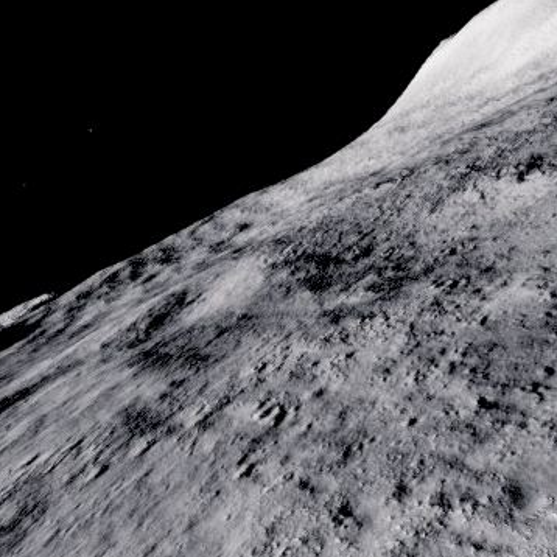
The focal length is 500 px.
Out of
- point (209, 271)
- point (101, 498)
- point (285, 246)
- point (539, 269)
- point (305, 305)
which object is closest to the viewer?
point (101, 498)

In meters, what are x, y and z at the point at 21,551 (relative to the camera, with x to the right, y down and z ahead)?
(-8.05, 8.55, 13.50)

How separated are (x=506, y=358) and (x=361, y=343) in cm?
726

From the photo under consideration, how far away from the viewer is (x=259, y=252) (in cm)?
6717

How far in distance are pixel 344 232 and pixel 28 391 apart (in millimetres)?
36794

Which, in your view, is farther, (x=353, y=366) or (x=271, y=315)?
(x=271, y=315)

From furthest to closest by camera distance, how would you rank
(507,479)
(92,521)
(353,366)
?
1. (353,366)
2. (92,521)
3. (507,479)

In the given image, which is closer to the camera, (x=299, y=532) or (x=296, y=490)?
(x=299, y=532)

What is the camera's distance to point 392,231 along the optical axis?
151 feet

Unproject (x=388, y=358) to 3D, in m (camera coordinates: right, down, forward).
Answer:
(3.58, 2.81, 17.35)

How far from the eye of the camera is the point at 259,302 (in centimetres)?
4093

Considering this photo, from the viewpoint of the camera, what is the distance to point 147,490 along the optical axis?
1425 cm

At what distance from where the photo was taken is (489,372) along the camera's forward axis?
12989 mm

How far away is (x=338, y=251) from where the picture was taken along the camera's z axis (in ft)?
154

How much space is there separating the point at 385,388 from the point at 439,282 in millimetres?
11225

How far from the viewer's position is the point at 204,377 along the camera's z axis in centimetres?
2537

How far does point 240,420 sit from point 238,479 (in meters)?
4.65

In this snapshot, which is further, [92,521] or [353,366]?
[353,366]

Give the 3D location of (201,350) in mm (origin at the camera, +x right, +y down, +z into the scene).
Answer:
(-5183, 4868, 32259)

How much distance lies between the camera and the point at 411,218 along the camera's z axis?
156 ft

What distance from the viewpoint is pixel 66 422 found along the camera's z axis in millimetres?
28083

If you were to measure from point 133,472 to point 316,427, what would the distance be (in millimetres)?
7166

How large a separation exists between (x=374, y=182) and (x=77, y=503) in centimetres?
7721
